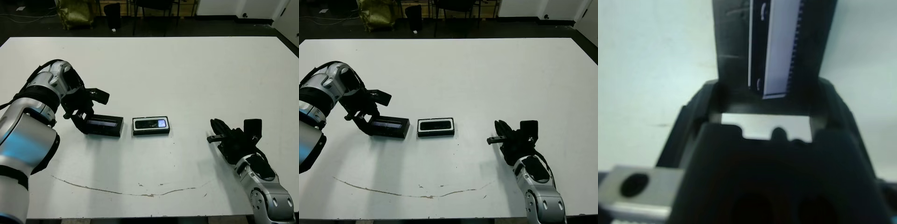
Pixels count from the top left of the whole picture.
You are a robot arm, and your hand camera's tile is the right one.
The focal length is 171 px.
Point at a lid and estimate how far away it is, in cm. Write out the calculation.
Location: (775, 26)
Opposite edges: (715, 27), (830, 27)
Size in pixels = 830 - 715 = 115 px
Real size ≈ 5.4 cm
Depth = focal length · real size / size in pixels = 171 · 5.4 / 115 = 8.0 cm
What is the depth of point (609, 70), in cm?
10.2
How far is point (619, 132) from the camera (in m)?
0.12
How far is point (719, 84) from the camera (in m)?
0.10
